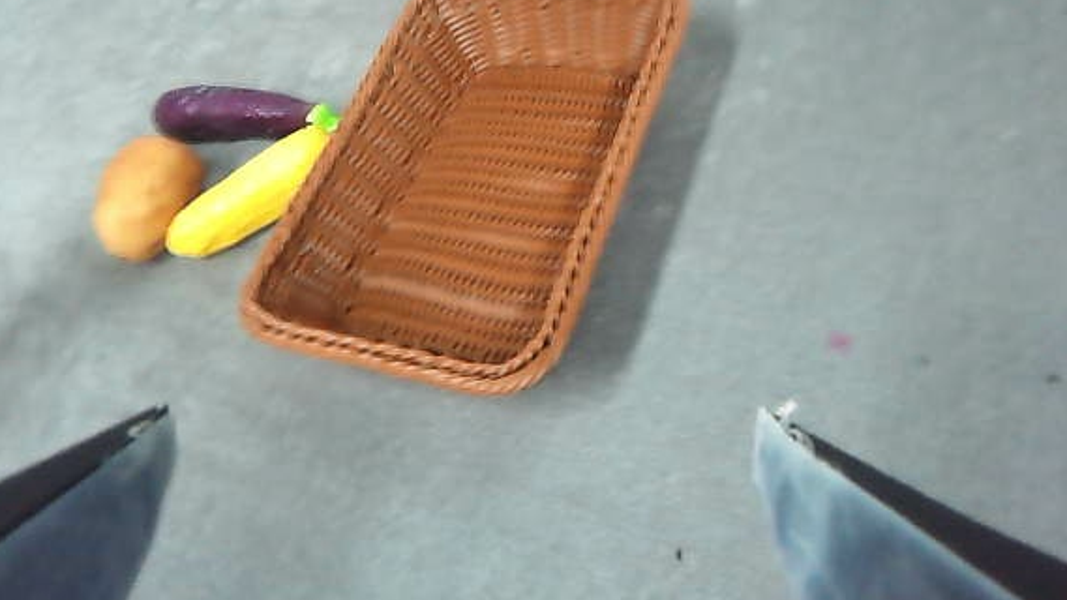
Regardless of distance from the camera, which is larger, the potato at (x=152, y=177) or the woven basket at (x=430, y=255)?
the woven basket
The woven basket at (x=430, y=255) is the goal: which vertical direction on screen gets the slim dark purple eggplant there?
down
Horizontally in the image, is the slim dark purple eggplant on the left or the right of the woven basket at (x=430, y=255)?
left
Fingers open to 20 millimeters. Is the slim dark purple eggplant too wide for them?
yes
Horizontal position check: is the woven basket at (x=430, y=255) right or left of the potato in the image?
right
